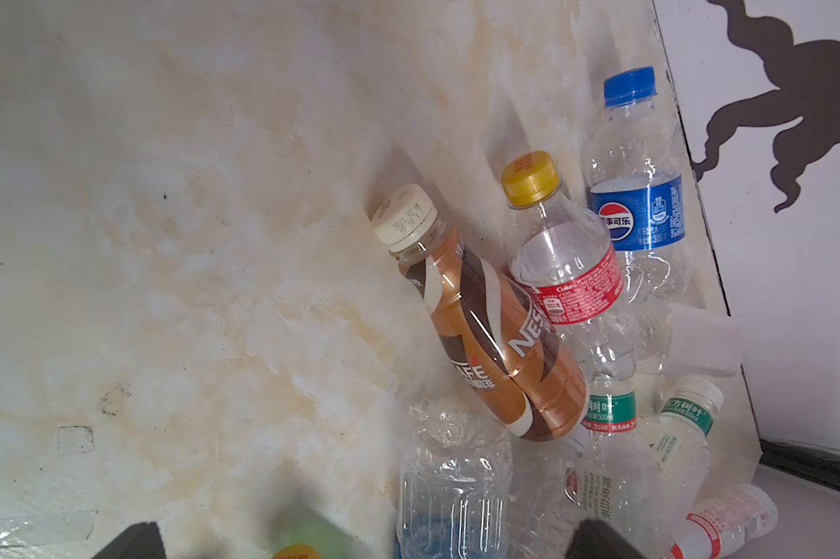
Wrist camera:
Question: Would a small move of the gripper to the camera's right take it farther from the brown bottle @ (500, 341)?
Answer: no

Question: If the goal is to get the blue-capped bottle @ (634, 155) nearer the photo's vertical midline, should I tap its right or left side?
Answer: right

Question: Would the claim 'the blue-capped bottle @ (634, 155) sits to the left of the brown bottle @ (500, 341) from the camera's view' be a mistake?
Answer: yes

